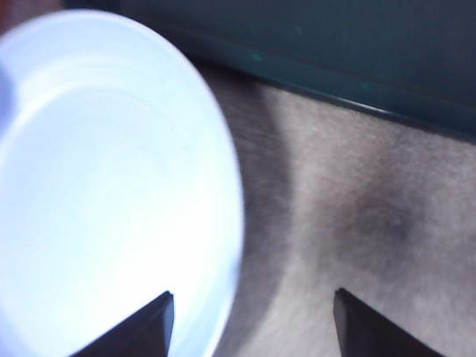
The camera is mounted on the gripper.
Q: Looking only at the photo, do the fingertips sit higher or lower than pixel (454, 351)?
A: higher
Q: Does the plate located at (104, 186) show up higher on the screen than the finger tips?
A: yes
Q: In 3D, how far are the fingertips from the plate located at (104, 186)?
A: 4.4 inches
